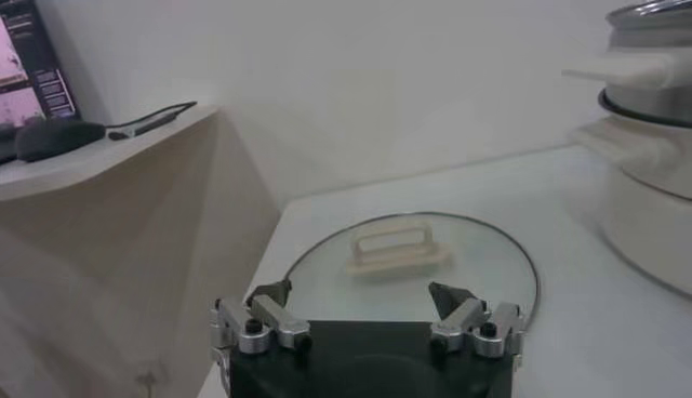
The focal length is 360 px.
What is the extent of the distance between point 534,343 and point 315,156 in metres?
0.458

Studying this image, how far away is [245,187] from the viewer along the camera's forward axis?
678mm

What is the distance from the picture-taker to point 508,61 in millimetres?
562

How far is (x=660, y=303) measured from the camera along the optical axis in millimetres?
296

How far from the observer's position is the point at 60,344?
0.867 m

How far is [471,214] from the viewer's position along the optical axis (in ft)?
1.591

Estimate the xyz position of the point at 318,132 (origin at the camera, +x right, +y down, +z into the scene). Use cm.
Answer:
(-5.2, -12.0, 62.8)

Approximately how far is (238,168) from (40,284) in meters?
0.565

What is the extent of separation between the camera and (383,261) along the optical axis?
1.216 ft

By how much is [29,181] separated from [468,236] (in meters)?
0.457

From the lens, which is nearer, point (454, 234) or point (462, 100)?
point (454, 234)

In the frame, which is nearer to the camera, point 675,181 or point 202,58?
point 675,181

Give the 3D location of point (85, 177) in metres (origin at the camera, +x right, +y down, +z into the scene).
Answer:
(-0.246, -0.021, 0.331)

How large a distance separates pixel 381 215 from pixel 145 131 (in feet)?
1.083

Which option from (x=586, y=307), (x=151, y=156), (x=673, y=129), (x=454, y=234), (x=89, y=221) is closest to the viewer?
(x=673, y=129)

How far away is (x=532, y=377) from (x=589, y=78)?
0.761 ft

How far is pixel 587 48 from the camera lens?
545 millimetres

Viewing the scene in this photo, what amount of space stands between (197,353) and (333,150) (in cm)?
60.5

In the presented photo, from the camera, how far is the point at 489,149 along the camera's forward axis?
621 mm

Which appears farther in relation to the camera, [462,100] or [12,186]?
[462,100]

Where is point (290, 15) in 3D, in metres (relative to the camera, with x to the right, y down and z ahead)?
(-0.090, -0.289, 0.554)

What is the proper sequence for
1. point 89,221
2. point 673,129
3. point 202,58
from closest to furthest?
point 673,129 → point 202,58 → point 89,221

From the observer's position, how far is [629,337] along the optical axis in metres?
0.276
